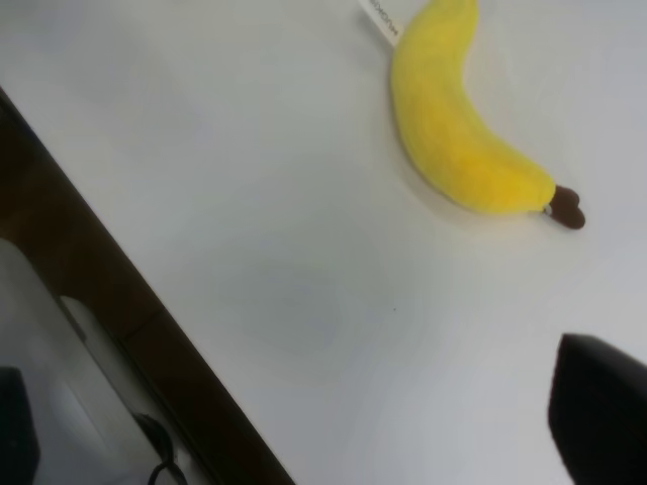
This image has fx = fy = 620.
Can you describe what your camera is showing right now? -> A yellow plush banana with a brown tip lies on a white surface, with a dark brown floor and some pale equipment with a black cable off to the lower left.
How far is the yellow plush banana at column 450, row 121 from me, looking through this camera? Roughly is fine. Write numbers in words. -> Thirty-four centimetres
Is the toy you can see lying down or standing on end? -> It is lying down on the white surface.
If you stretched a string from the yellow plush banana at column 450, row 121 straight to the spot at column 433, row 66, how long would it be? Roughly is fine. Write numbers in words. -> Four centimetres
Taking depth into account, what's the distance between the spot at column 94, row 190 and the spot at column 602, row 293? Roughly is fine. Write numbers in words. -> Thirty-one centimetres
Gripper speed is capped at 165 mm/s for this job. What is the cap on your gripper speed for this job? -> 165 mm/s
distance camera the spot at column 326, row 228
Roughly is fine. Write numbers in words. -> Thirty-seven centimetres
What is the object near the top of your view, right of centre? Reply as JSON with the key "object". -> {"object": "plush banana"}
